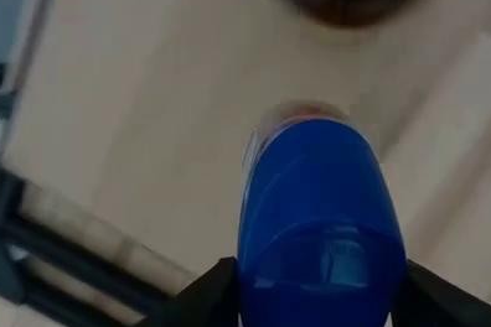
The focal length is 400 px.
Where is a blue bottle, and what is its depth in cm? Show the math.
Position in the image: (318, 276)
Edge pixels: (238, 248), (403, 248)
Apparent span = 403 - 238 = 165 px
Physical span: about 3.8 cm
Distance = focal length * physical span / apparent span = 400 * 3.8 / 165 = 9.2 cm
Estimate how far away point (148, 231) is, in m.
0.294
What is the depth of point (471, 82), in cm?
27.8
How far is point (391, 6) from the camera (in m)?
0.235
